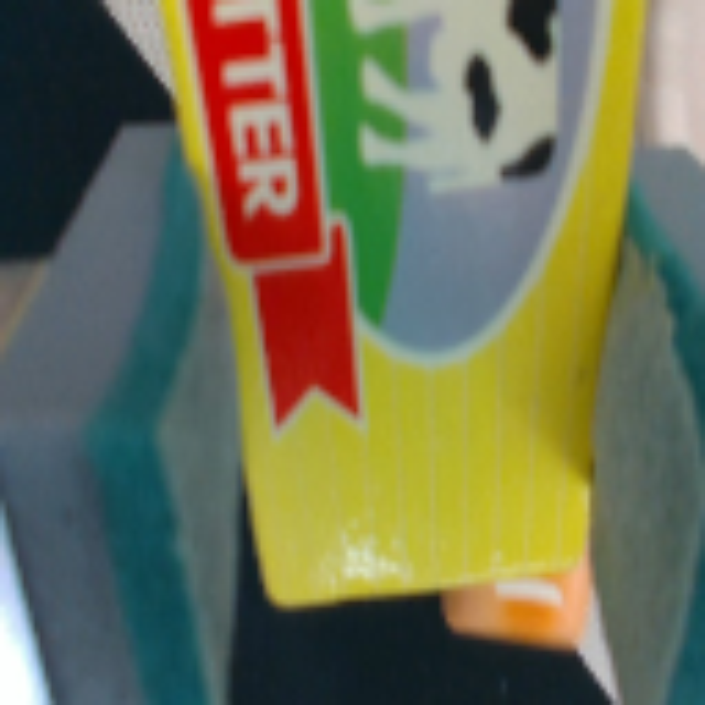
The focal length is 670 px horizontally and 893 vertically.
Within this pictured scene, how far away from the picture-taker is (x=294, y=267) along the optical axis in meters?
0.076

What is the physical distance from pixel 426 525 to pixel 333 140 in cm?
4.3

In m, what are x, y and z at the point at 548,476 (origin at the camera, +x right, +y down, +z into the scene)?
(0.026, 0.012, 0.089)

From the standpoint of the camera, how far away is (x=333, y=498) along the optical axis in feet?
0.298

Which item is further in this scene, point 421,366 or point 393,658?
point 393,658

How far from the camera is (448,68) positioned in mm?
67

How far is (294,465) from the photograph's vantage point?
0.088 m

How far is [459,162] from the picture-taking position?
0.071 meters

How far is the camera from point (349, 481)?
3.53 inches

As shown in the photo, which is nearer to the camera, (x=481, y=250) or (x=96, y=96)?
(x=481, y=250)

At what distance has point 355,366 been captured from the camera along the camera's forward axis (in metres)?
0.082

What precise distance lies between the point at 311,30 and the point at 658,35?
5.80 inches

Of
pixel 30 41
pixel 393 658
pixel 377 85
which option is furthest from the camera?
pixel 393 658

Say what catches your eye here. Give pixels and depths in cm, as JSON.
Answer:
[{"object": "yellow block", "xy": [415, 278], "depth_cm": 7.7}]

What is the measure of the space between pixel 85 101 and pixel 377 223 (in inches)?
5.06

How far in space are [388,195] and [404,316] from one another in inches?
0.46

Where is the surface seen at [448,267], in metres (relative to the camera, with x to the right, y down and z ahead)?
(0.011, -0.008, 0.076)

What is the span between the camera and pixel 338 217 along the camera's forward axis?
0.074 metres
